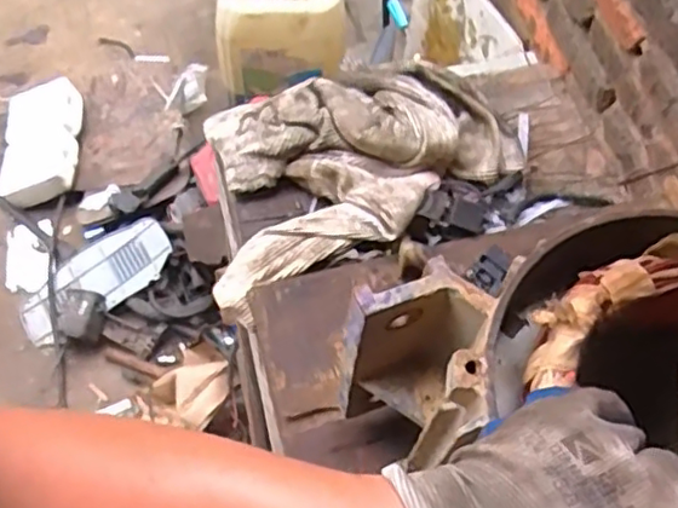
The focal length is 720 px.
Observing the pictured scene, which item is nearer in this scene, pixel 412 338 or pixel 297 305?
pixel 412 338

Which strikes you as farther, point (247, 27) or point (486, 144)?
point (247, 27)

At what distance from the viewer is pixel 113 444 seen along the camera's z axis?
0.311 metres

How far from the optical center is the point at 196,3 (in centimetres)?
211.8

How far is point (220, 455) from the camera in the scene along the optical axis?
31.8 cm

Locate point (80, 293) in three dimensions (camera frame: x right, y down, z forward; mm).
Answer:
(-535, 81, 1493)

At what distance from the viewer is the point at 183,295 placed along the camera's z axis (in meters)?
1.518

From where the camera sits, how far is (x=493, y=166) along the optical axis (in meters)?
0.687

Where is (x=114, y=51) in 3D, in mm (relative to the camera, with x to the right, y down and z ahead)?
(-635, -574, 2042)

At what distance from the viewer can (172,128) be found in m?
1.714

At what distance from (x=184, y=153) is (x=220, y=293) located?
1038 millimetres

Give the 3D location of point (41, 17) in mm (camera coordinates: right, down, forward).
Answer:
(-903, -719, 2190)

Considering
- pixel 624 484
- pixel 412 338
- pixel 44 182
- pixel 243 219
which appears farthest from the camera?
pixel 44 182

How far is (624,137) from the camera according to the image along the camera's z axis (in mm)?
1111

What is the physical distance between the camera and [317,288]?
2.081 ft

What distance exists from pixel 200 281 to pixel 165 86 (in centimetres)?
57.5

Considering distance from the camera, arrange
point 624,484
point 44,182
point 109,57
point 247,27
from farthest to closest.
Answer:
point 109,57
point 44,182
point 247,27
point 624,484

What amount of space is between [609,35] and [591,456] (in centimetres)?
95.6

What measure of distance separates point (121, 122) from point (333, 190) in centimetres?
121.7

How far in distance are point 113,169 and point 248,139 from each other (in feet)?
3.565

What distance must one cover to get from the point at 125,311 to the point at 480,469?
50.83 inches

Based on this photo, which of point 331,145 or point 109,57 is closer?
point 331,145

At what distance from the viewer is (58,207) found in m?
1.640
